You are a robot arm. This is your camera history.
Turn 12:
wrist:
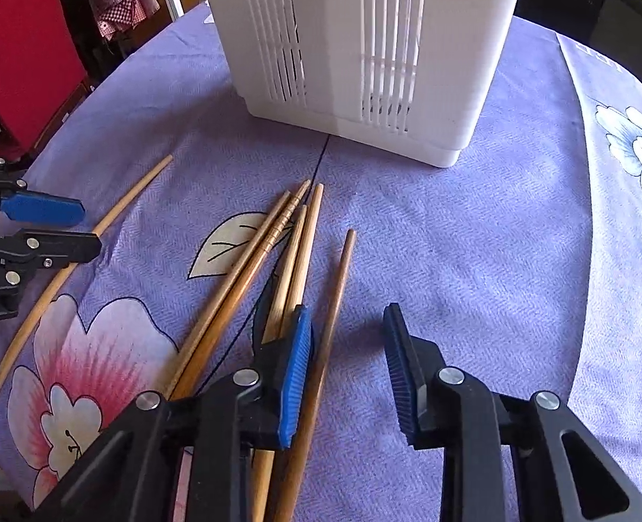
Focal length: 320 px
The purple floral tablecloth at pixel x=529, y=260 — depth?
approximately 0.130 metres
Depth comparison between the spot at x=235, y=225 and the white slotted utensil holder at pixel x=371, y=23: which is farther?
the spot at x=235, y=225
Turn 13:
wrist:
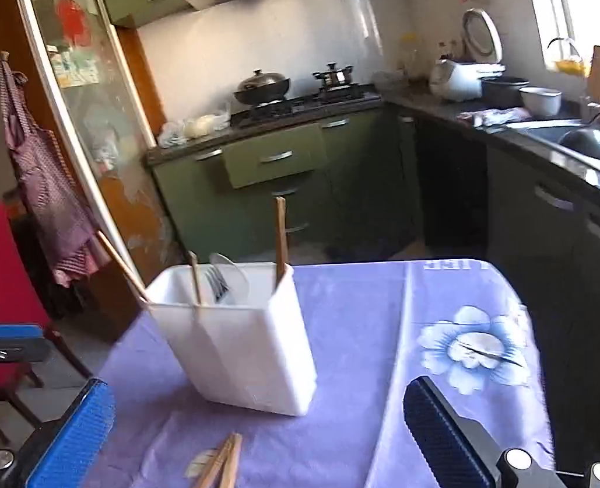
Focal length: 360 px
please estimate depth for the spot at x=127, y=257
approximately 1.342 metres
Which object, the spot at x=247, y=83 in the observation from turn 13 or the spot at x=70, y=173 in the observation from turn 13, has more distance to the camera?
the spot at x=247, y=83 in the observation from turn 13
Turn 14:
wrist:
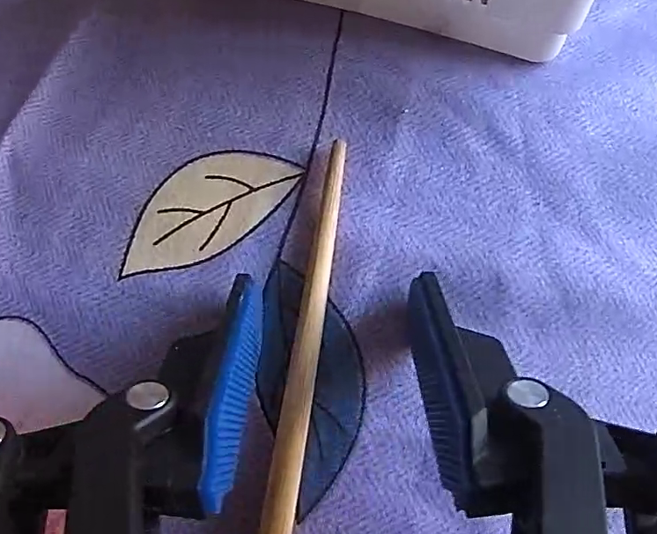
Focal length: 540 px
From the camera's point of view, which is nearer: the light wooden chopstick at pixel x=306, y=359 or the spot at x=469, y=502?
the spot at x=469, y=502
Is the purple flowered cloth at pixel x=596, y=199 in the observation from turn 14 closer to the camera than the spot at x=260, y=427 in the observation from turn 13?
yes
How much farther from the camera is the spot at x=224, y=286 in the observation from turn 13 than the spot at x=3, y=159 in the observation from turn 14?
0.188 metres
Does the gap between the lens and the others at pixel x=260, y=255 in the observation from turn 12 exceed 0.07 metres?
yes
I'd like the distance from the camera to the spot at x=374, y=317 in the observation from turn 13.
approximately 0.460 metres
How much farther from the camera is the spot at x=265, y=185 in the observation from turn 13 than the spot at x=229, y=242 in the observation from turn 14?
1.692 metres
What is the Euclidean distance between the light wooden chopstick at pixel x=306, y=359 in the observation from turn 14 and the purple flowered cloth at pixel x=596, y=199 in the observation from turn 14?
approximately 0.089 metres
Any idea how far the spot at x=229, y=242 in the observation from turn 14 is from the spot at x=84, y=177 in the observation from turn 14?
approximately 0.049 metres
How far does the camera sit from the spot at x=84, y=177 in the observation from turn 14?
approximately 0.143 metres
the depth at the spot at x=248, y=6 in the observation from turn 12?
approximately 0.108 metres
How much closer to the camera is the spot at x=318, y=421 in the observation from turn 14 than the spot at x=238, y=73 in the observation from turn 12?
0.031 metres
